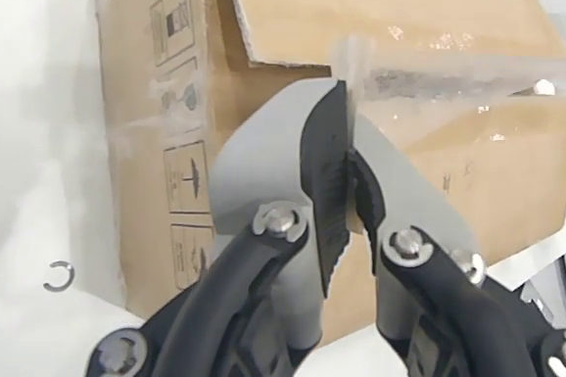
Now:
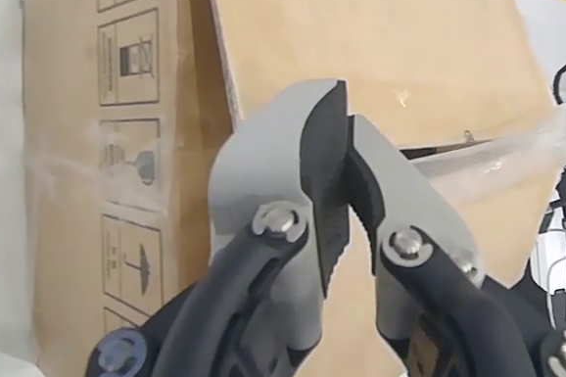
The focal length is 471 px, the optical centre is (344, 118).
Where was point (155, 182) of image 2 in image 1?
[197, 105]
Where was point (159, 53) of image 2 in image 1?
[192, 8]
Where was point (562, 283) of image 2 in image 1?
out of view
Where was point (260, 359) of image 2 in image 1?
on the gripper
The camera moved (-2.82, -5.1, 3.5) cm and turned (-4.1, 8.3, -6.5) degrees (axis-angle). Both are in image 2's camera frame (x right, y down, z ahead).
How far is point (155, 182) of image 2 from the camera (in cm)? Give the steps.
In image 1: (197, 105)
Lens distortion: small
Corrected for the turn = (197, 105) rotated by (4.1, -8.3, 6.5) degrees = (122, 48)
Disparity in y = 48 - 182 = -134 px
Pixels from centre = 48 - 118 = -70 px
Depth = (focal length * move down - pixels from centre * move ahead) / disparity = (471 * (-5.1) - (-70) * 3.5) / (-134) = (-2402.1 - (-245)) / (-134) = -2157.1 / (-134) = 16.1 cm
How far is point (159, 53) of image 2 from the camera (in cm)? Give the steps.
In image 1: (192, 8)
Lens distortion: small
Corrected for the turn = (192, 8) rotated by (4.1, -8.3, 6.5) degrees = (125, -58)
Disparity in y = -58 - 53 = -111 px
Pixels from centre = -58 - 118 = -176 px
Depth = (focal length * move down - pixels from centre * move ahead) / disparity = (471 * (-5.1) - (-176) * 3.5) / (-111) = (-2402.1 - (-616)) / (-111) = -1786.1 / (-111) = 16.1 cm
